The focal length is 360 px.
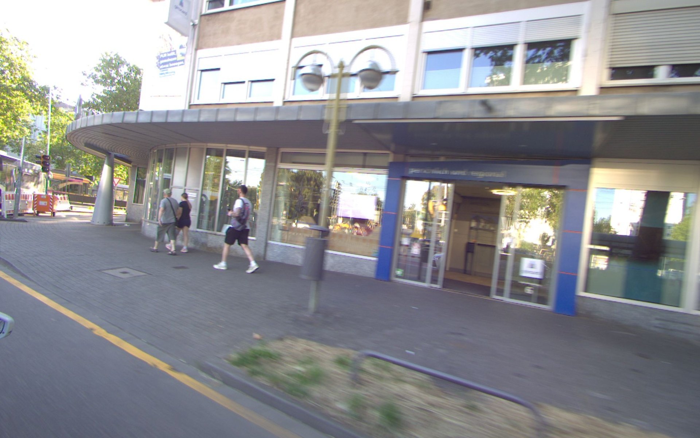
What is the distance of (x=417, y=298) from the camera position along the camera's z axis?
712 centimetres

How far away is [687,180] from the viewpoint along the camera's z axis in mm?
6342

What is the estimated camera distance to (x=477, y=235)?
12868mm

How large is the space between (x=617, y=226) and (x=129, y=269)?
962 centimetres

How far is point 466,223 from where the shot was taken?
13.1m

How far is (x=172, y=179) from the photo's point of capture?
11.3m

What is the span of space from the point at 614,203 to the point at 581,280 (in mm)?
1613

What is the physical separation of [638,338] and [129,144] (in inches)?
582

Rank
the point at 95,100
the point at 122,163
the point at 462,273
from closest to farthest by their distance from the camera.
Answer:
the point at 462,273 < the point at 122,163 < the point at 95,100

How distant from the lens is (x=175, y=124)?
28.6 feet

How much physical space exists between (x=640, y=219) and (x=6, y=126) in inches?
1323

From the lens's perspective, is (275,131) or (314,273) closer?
(314,273)

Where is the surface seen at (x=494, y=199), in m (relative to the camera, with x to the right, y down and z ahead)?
(5.04, -0.99, 12.70)

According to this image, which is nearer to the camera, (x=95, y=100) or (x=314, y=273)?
(x=314, y=273)

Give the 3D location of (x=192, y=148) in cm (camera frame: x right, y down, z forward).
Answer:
(-483, -234, 1091)

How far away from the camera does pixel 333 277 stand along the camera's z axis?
8.35 meters

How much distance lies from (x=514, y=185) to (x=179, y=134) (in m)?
8.56

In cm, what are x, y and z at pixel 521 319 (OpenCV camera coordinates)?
(299, 153, 633)

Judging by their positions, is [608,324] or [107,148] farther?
[107,148]

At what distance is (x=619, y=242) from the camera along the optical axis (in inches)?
269

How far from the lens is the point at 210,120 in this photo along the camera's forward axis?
795 centimetres

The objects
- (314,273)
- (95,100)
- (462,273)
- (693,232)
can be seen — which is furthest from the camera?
(95,100)

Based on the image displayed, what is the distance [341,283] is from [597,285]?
16.9ft
